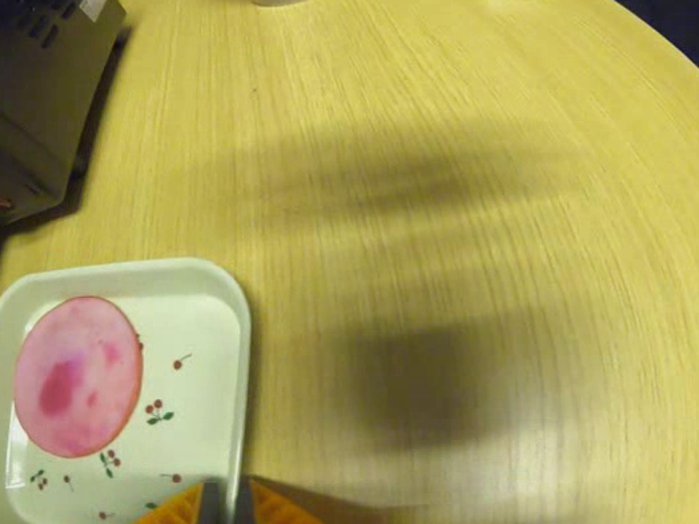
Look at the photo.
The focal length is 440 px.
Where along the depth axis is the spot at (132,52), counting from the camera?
~285 mm
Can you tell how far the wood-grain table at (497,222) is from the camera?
~166 mm
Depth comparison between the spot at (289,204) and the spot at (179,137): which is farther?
the spot at (179,137)
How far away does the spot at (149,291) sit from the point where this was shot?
~172 mm
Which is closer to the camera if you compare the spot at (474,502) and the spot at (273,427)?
the spot at (474,502)
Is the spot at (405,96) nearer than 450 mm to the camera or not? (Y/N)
Y
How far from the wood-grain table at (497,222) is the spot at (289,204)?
~87 mm
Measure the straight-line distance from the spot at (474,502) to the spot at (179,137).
~240 mm
